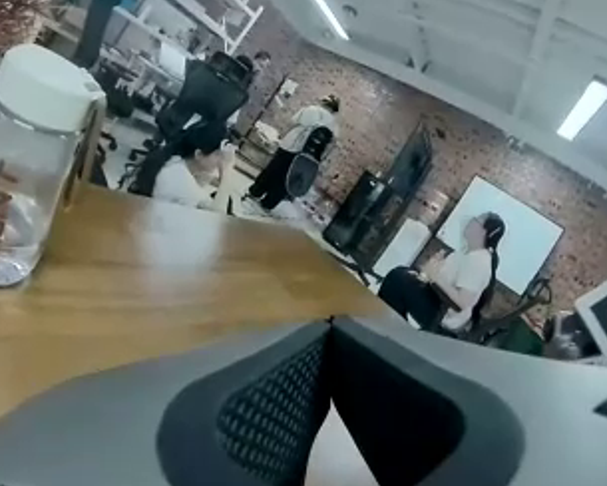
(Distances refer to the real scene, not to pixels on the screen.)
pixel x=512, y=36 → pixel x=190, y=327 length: 3.25 m
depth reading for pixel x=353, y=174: 3.72 m
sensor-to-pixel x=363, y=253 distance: 3.48 m
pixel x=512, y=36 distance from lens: 1.95 m
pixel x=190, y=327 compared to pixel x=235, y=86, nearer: pixel x=190, y=327
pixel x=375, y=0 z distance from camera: 2.67 m
